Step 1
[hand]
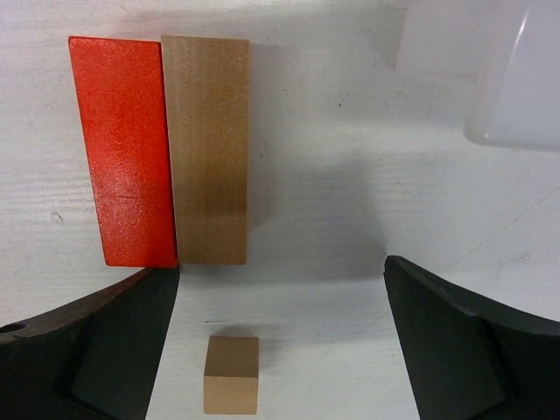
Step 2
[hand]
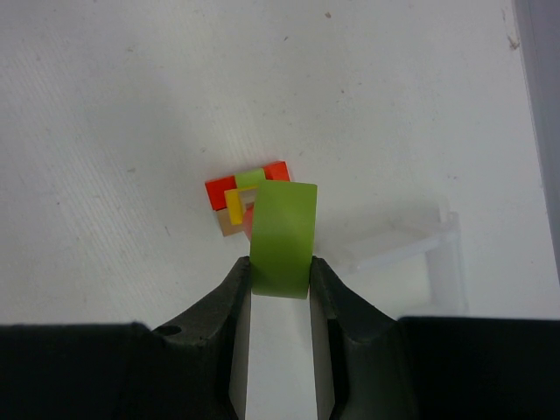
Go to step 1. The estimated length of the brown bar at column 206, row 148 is 2.9 in.
